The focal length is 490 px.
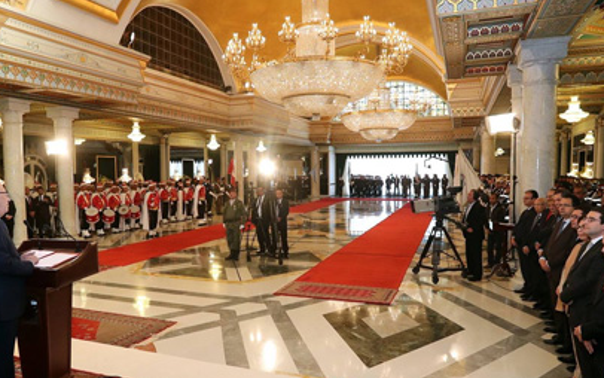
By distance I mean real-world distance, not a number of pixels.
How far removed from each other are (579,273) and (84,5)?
30.0 ft

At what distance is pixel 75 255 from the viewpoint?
8.73 ft

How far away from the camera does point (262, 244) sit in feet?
30.4

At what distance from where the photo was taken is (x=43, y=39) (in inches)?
322

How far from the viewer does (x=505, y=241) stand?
26.0 feet

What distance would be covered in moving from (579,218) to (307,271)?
14.7 ft

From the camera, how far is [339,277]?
7.46 metres

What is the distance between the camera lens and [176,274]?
24.9 feet

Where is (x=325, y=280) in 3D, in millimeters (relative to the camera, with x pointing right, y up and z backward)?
(327, -1378, -7223)

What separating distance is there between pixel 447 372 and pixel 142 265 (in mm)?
5896

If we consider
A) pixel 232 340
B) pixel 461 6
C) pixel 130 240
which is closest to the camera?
pixel 232 340

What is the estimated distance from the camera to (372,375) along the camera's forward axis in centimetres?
385

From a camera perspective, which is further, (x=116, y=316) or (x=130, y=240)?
(x=130, y=240)

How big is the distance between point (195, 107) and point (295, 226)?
459 centimetres

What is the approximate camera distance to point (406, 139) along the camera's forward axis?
2556 centimetres

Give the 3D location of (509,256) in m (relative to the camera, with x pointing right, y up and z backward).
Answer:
(3.63, -1.23, -8.91)

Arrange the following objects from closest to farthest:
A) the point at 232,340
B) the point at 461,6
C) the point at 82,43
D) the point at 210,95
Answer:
the point at 232,340 → the point at 461,6 → the point at 82,43 → the point at 210,95

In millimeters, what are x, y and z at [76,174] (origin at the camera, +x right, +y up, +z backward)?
(-8118, 500, -16828)

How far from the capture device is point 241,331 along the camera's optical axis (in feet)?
15.9

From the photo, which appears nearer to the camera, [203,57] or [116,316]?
[116,316]

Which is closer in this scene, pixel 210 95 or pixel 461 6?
pixel 461 6

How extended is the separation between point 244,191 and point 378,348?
536 inches

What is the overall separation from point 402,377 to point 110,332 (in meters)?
2.84
